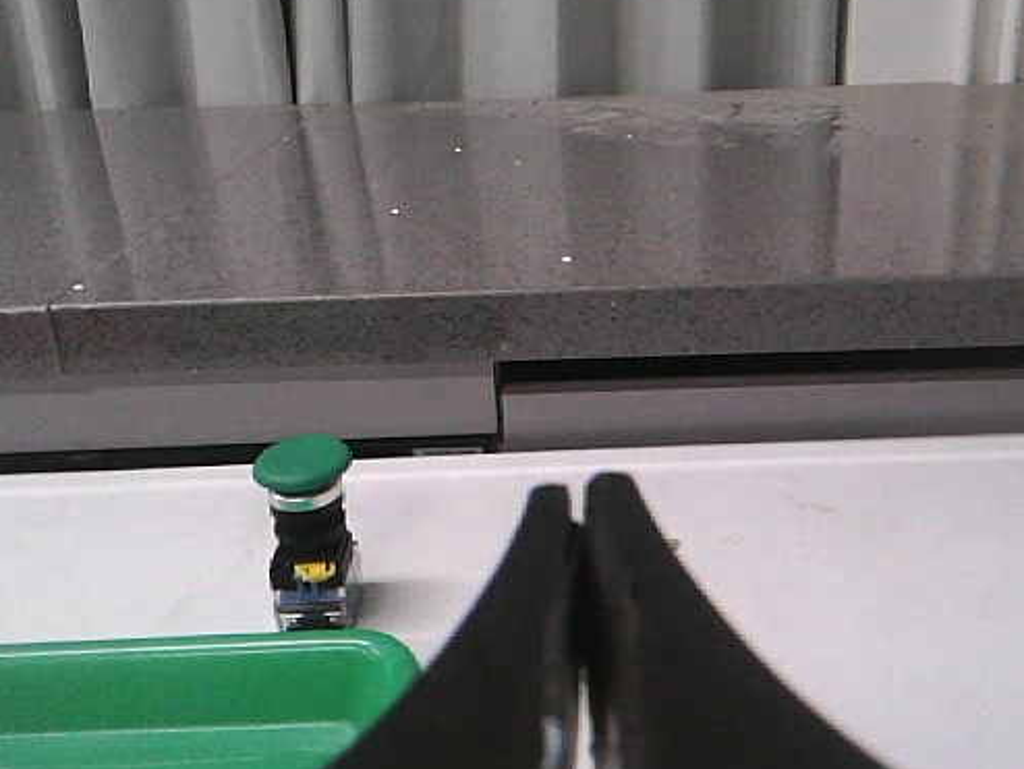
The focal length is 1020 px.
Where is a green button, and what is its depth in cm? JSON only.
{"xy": [299, 465], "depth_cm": 40.8}
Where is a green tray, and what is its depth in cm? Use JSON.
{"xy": [216, 716], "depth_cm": 38.0}
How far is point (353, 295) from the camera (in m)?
0.532
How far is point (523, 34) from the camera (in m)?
1.116
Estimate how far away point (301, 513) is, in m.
0.406
